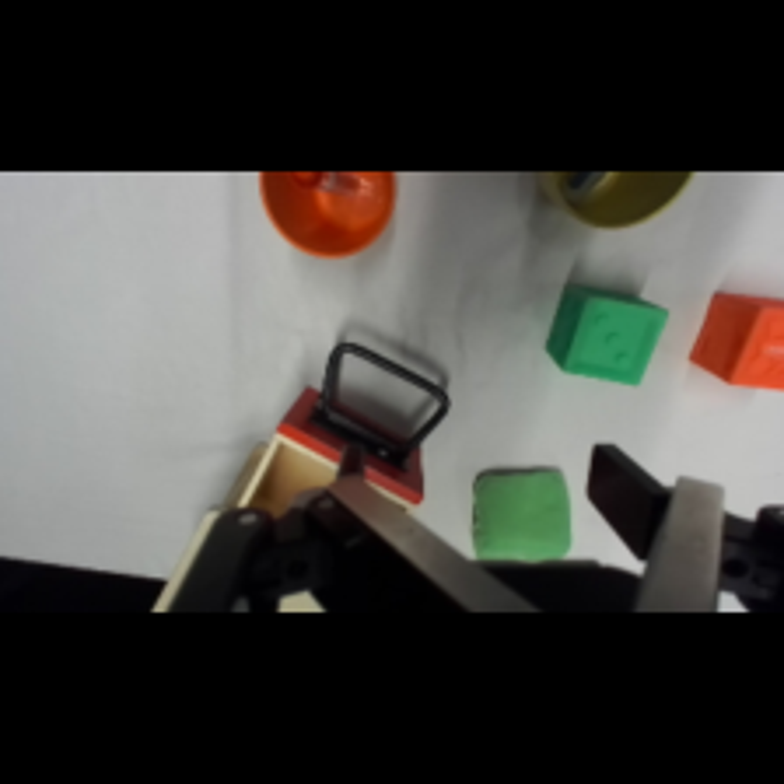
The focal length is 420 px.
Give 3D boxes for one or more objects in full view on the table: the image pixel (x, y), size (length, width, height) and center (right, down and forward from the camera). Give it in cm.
green block: [596, 334]; [6.2, 5.7, 4.9]; [15.2, -4.6, 31.3] cm

